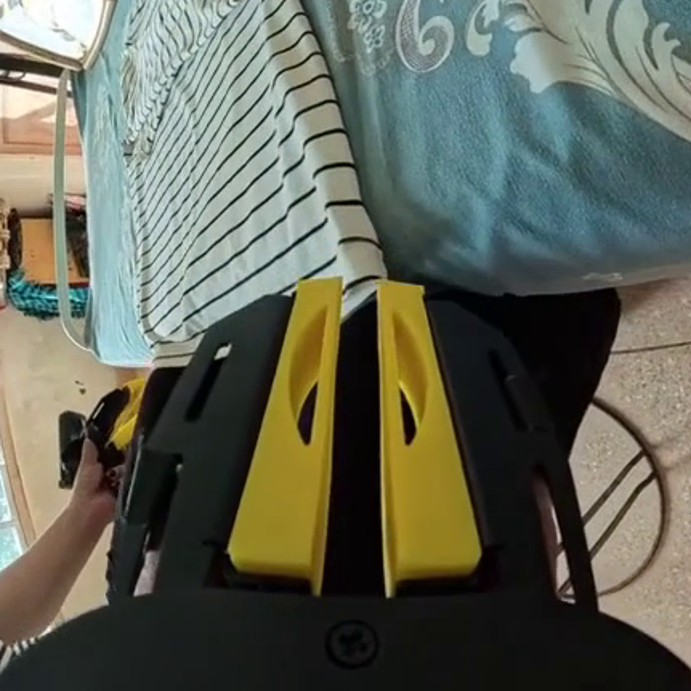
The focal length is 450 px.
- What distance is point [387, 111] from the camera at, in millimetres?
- 304 mm.
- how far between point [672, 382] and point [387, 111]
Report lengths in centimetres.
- 84.2 cm.
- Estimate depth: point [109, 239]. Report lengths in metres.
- 1.236 m.
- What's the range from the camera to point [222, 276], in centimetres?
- 54.9 cm.
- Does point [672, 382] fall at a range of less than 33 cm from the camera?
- No.
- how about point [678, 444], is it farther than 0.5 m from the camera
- Yes.
